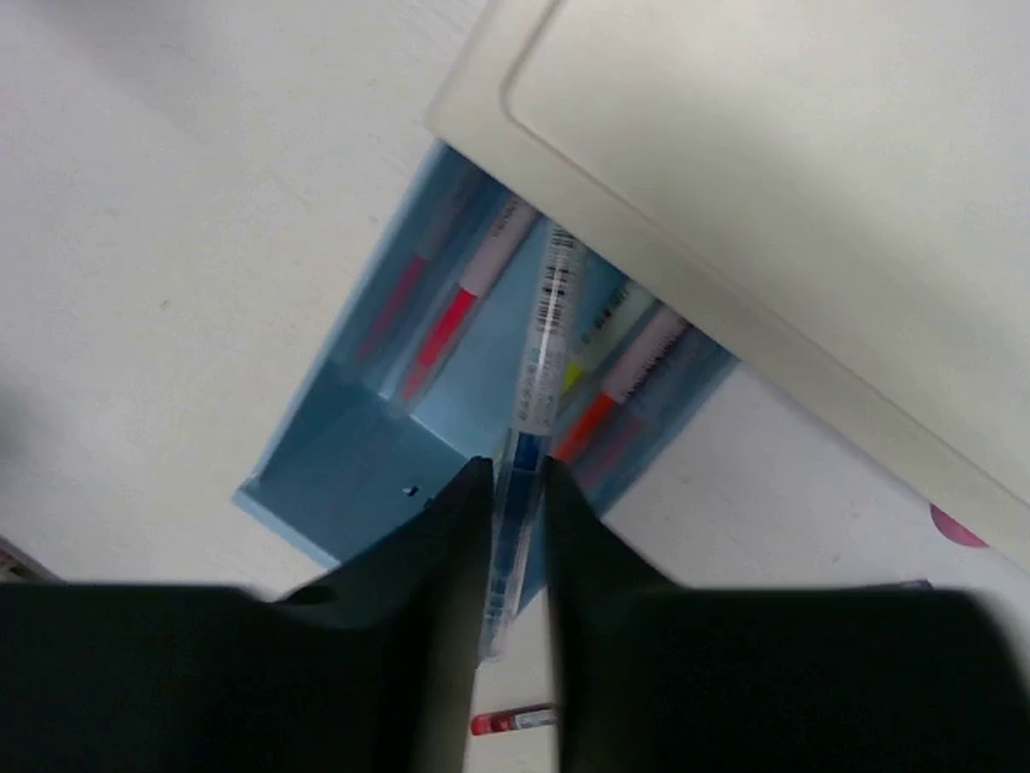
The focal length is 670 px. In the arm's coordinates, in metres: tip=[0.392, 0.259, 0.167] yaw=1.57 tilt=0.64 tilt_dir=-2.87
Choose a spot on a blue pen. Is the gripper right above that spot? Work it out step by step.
Blue pen: at (551, 325)
Where the gripper would land: (518, 473)
Gap right in the image ≈ 0.006 m
Gap up in the image ≈ 0.032 m
Image right, in the arm's axes = (cos(yaw), sin(yaw)) = (cos(1.57), sin(1.57)) = (0.001, 1.000)
Image up, in the arm's axes = (-sin(yaw), cos(yaw)) = (-1.000, 0.001)
Move = gap right × image right + gap up × image up = 0.006 × (0.001, 1.000) + 0.032 × (-1.000, 0.001) = (-0.032, 0.006) m
Goal = tip + move = (0.392, 0.259) + (-0.032, 0.006) = (0.360, 0.265) m
Distance to move = √((-0.032)² + 0.006²) = 0.033 m
Lined up (within 0.02 m)? 0.033 ≥ 0.02, so no
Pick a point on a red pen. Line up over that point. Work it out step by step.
Red pen: at (514, 222)
Where the gripper would land: (518, 473)
Gap right in the image ≈ -0.015 m
Gap up in the image ≈ 0.053 m
Image right, in the arm's axes = (cos(yaw), sin(yaw)) = (cos(1.57), sin(1.57)) = (0.001, 1.000)
Image up, in the arm's axes = (-sin(yaw), cos(yaw)) = (-1.000, 0.001)
Move = gap right × image right + gap up × image up = -0.015 × (0.001, 1.000) + 0.053 × (-1.000, 0.001) = (-0.053, -0.015) m
Goal = tip + move = (0.392, 0.259) + (-0.053, -0.015) = (0.339, 0.244) m
Distance to move = √((-0.053)² + (-0.015)²) = 0.055 m
Lined up already (within 0.02 m)? 0.055 ≥ 0.02, so no
